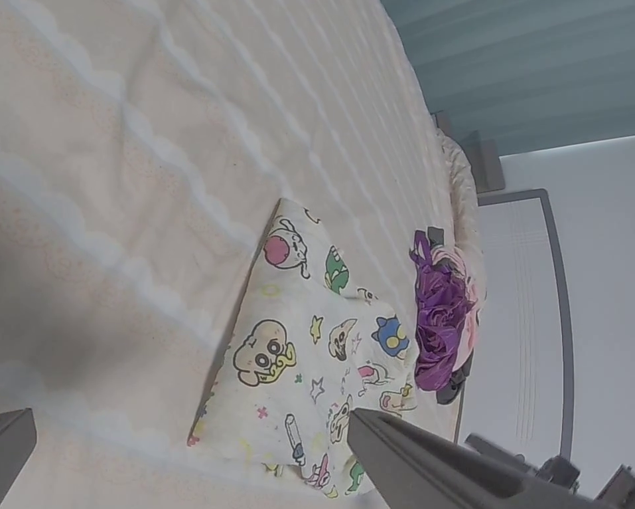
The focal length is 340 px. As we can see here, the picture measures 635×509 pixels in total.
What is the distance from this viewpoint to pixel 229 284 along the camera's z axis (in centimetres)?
23.0

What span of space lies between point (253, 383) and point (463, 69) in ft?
5.703

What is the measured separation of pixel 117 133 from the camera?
0.159 meters

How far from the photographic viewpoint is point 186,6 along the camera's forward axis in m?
0.219

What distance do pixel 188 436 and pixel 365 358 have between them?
0.716ft

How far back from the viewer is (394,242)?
61.9 centimetres

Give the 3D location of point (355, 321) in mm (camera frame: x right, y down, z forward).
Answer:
(36, 61, 325)

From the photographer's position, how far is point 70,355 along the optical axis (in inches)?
4.89

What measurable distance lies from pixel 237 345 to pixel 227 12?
0.284m

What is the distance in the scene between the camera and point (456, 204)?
1.373m

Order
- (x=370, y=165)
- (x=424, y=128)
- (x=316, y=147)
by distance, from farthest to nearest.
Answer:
1. (x=424, y=128)
2. (x=370, y=165)
3. (x=316, y=147)

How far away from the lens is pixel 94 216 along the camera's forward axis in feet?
0.471

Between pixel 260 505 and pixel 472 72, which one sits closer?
pixel 260 505

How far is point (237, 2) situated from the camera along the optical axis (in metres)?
0.284

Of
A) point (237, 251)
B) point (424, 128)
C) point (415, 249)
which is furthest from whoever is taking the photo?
point (424, 128)

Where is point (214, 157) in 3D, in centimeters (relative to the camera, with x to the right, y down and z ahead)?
(-6.9, -6.8, 22.9)

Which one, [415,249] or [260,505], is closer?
[260,505]

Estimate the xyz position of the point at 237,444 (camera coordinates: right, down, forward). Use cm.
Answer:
(-4.1, 11.2, 18.5)

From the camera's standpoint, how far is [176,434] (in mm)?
175

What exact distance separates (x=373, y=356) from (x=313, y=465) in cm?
15.1

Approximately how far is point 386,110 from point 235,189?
0.576 m

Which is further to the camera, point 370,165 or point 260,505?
point 370,165

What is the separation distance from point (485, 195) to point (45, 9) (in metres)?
1.976
